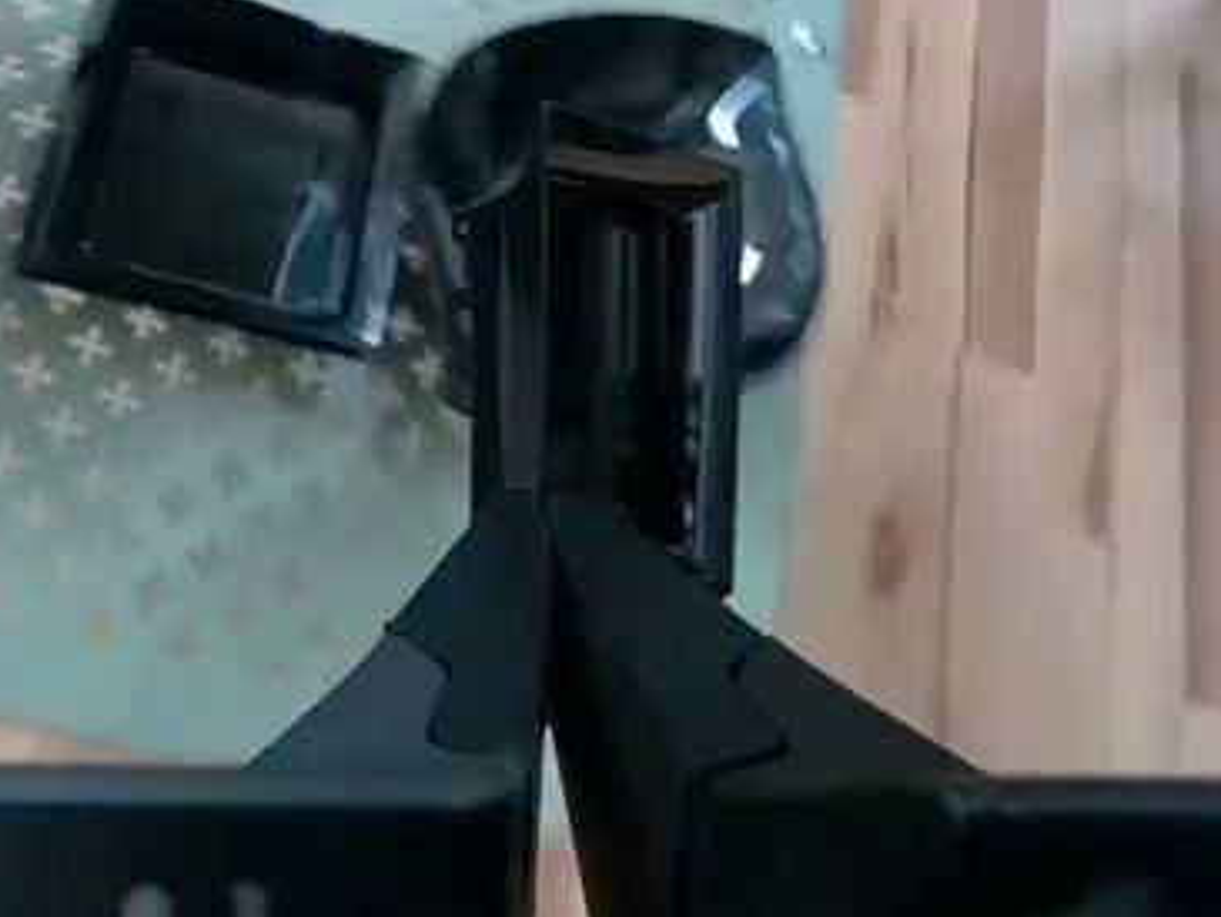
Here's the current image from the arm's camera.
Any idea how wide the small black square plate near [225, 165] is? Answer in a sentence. A gripper closing on the small black square plate near [225, 165] needs an opening of about 0.064 m.
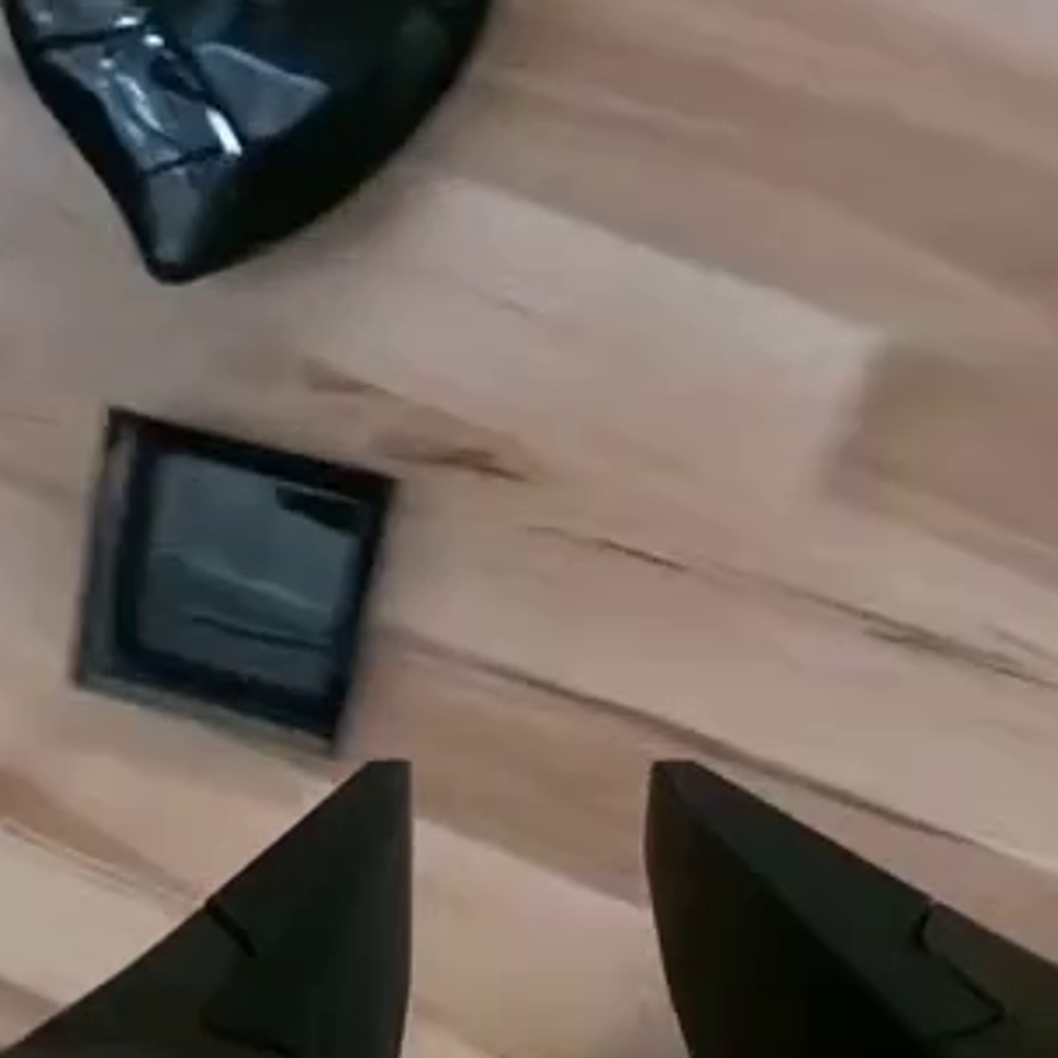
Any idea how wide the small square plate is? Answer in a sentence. A gripper closing on the small square plate needs an opening of about 0.063 m.
